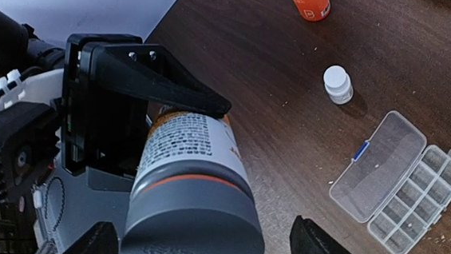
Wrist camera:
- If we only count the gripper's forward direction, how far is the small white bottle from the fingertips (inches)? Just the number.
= 8.3
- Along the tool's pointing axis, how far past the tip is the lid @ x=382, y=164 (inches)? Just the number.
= 6.0
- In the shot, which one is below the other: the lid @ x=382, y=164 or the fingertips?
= the fingertips
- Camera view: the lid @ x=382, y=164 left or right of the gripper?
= right
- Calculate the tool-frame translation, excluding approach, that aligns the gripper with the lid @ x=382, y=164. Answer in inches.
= 8.8 right, then 4.1 down
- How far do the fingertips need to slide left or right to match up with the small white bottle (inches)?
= 6.2 right
